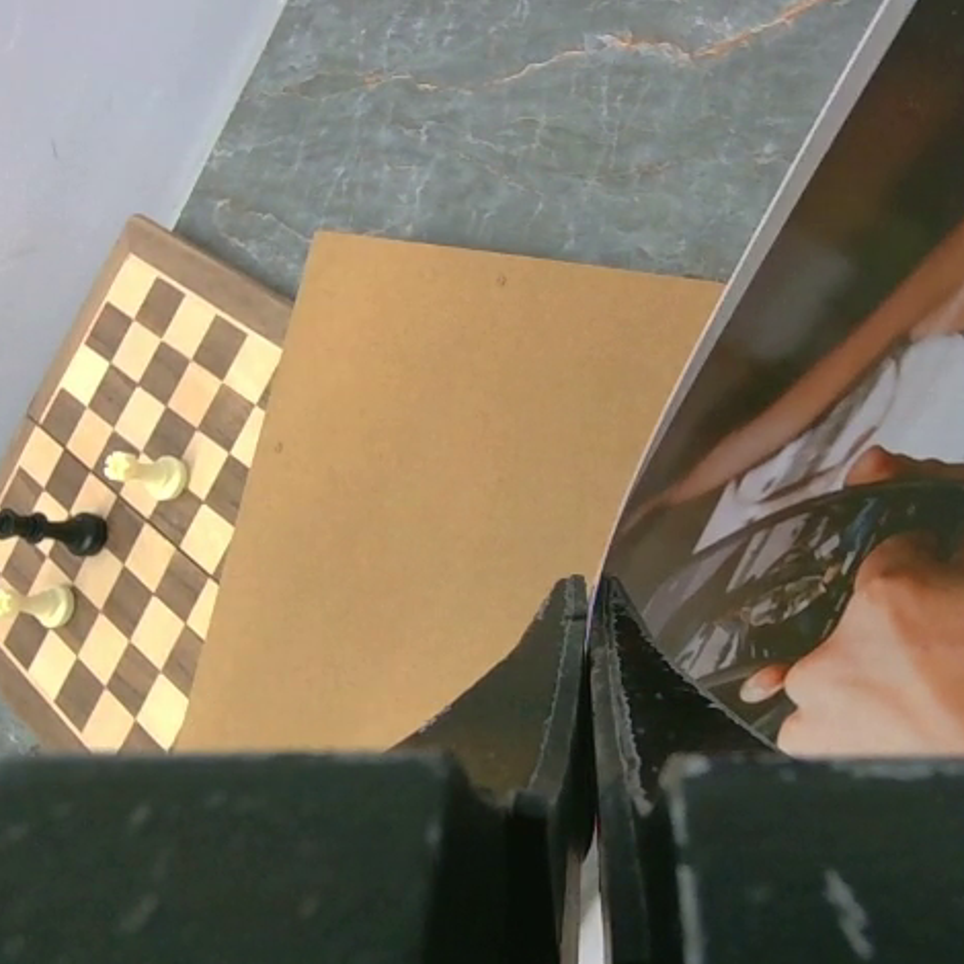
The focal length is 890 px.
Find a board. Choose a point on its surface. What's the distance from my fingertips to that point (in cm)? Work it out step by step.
Where the fingertips would meet: pixel (589, 595), depth ≈ 14.9 cm
Board: pixel (163, 368), depth ≈ 50.8 cm
Forward = object depth - fingertip depth = 50.8 - 14.9 = 35.9 cm
Right of the fingertips ≈ -24.9 cm
Down from the fingertips ≈ -9.0 cm
Straight-line distance = √(forward² + right² + down²) = √(35.9² + (-24.9)² + (-9.0)²) = 44.6 cm
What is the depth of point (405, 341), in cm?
43.2
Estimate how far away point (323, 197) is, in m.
0.52
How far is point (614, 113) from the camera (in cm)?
44.2
